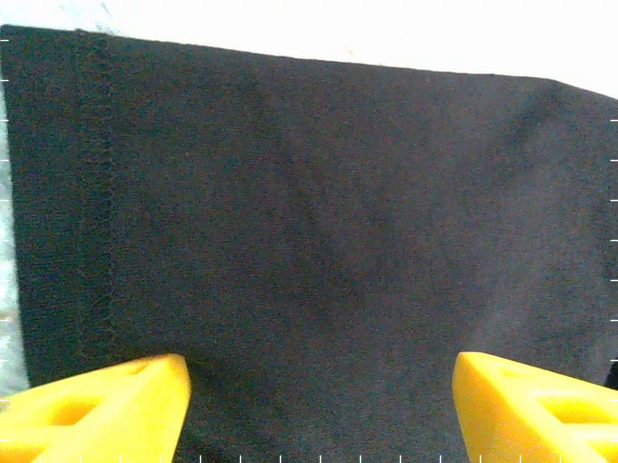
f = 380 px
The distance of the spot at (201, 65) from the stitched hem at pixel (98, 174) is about 4 centimetres.
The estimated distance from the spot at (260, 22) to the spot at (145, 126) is 4 centimetres.
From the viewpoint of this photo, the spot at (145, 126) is 10 centimetres away.
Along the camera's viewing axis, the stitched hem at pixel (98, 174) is 9 centimetres out.
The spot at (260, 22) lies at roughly 11 centimetres from the camera.
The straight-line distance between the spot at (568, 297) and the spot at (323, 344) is 11 centimetres.
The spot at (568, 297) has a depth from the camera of 16 centimetres.
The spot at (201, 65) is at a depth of 10 centimetres.
